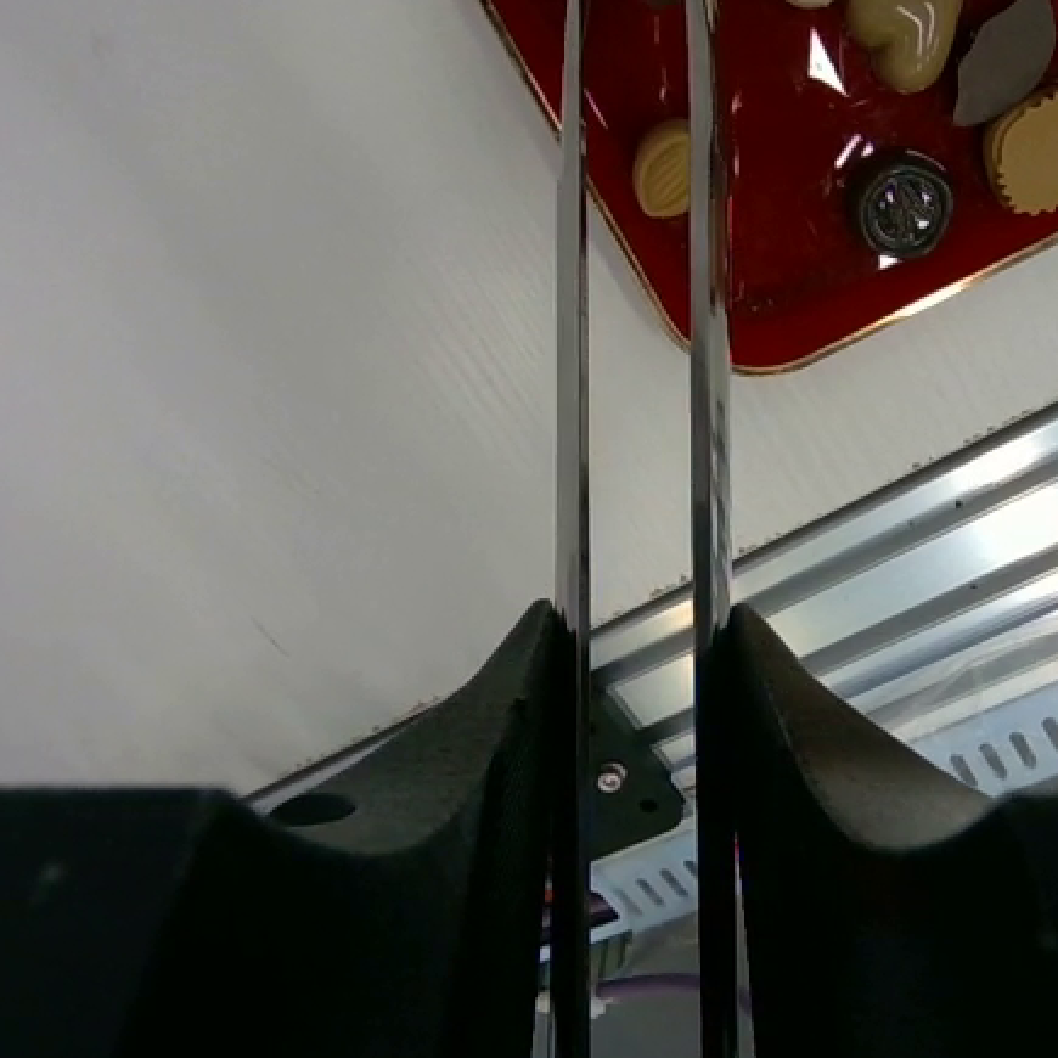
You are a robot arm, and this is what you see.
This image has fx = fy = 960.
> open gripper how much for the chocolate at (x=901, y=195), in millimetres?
25 millimetres
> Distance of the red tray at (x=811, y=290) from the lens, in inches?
10.4 inches
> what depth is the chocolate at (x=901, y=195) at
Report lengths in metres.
0.238 metres
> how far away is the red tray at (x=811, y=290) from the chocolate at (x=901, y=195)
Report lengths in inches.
1.4 inches
